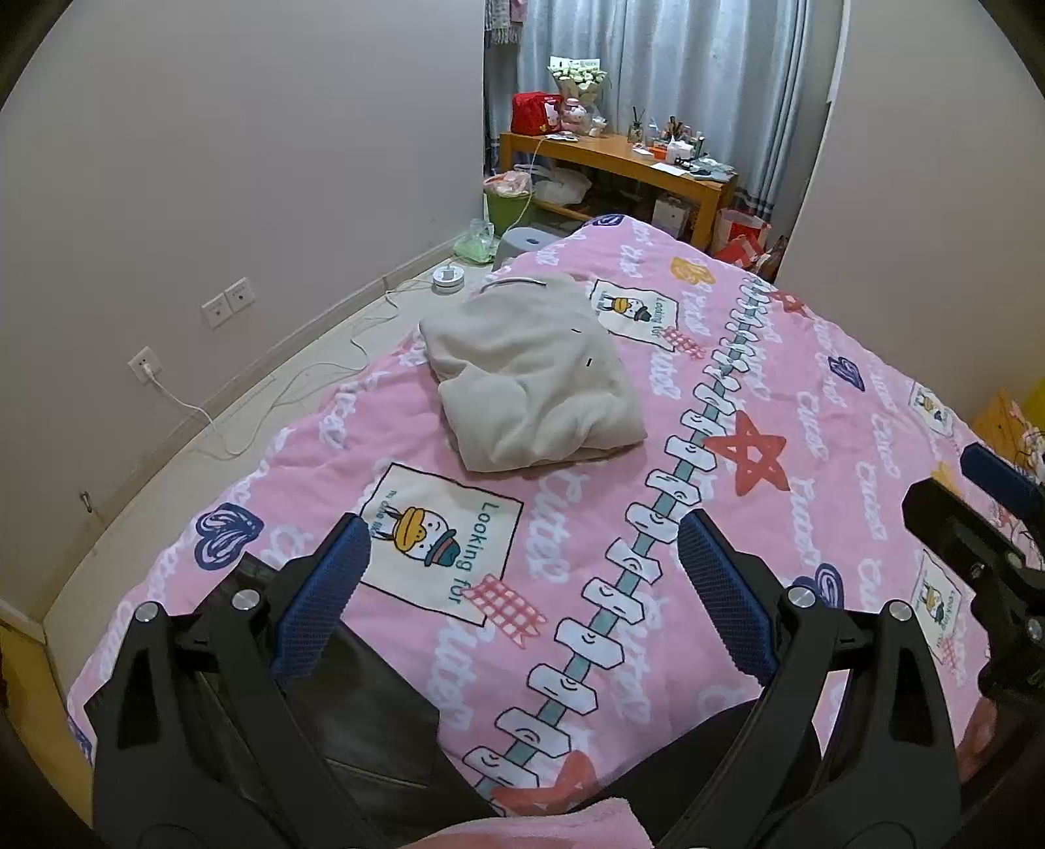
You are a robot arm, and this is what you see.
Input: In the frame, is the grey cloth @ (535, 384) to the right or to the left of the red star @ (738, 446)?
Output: left
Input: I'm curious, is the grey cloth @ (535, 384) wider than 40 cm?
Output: no
